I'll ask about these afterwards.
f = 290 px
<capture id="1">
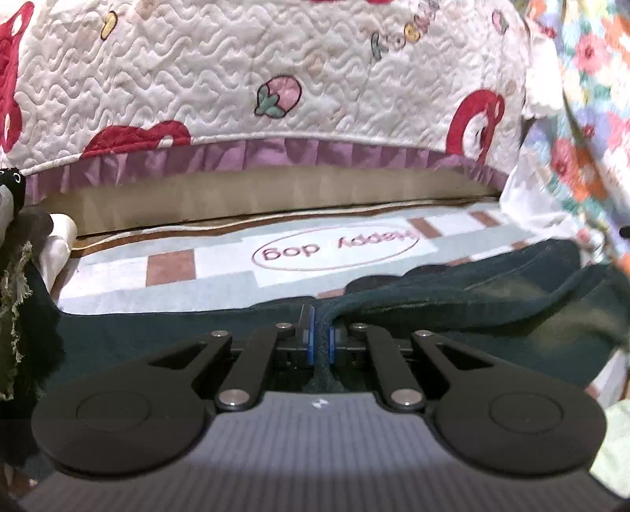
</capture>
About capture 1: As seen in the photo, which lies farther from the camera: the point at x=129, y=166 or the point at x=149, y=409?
The point at x=129, y=166
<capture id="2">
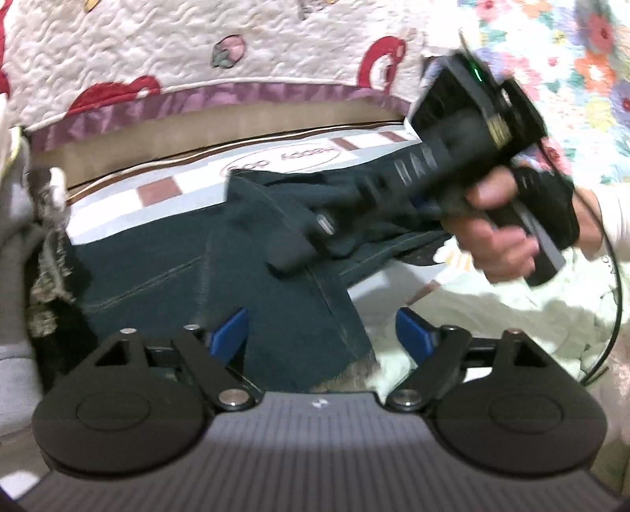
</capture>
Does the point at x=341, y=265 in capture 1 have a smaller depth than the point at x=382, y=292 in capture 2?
Nope
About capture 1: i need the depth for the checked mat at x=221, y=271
37.1 cm
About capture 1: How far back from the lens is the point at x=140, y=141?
34.3 cm
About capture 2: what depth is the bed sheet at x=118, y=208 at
37.5 cm
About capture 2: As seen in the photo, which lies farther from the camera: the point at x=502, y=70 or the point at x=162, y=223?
The point at x=502, y=70
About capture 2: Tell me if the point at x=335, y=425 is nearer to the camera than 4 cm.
Nope
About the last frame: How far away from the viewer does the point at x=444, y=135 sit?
15.0 cm
